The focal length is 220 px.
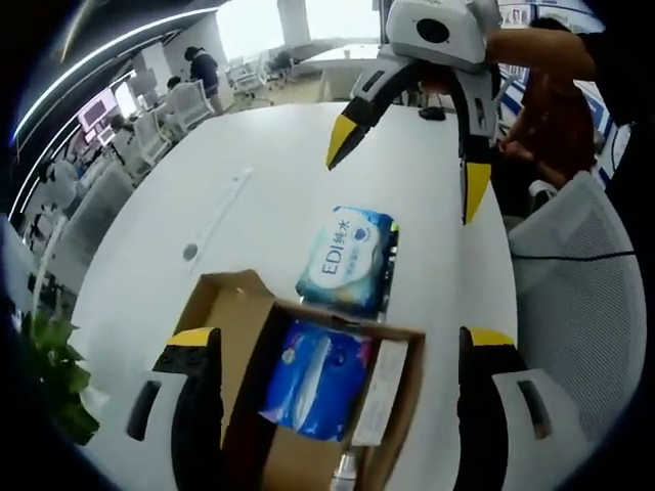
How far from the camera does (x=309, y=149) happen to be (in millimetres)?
514

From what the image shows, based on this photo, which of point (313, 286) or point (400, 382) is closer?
point (400, 382)

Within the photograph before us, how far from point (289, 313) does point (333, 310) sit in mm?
61

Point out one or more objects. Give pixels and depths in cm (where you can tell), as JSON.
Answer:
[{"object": "box", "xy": [401, 384], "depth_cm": 17.7}, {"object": "grey mesh chair", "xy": [578, 307]}]

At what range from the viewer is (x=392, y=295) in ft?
0.947

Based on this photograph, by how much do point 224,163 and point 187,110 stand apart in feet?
8.170

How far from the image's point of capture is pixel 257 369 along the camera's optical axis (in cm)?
17.9

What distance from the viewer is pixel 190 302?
255 millimetres

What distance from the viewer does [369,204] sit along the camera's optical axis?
0.388 metres

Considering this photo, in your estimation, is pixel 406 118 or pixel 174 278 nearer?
pixel 174 278

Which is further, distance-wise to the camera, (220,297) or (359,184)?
(359,184)

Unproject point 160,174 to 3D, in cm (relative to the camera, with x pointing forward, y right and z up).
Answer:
(59.9, -67.6, 24.1)

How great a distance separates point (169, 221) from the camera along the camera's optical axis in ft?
1.414

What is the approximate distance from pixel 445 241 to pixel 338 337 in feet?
0.768

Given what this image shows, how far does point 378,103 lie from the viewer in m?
0.152

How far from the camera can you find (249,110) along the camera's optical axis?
2.597ft

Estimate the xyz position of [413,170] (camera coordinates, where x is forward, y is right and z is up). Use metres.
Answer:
(0.435, 0.167, 0.146)

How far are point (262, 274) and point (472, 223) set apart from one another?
375 millimetres
